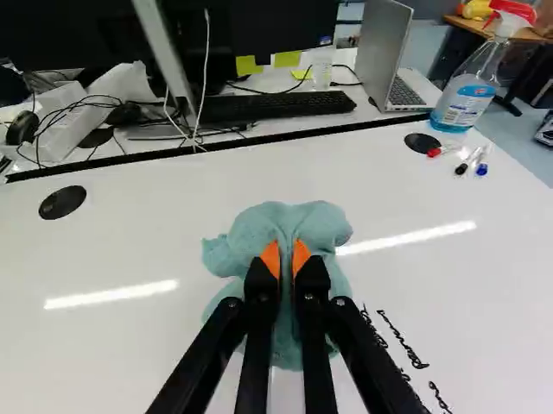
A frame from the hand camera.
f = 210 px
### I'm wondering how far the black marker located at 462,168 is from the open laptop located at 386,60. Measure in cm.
34.3 cm

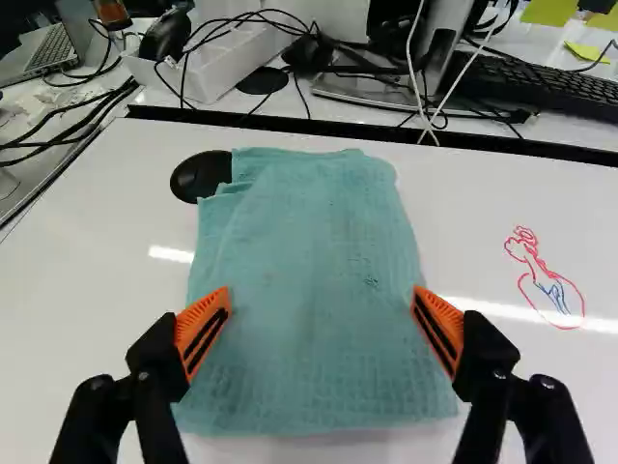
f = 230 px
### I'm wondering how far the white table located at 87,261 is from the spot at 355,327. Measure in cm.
25.7 cm

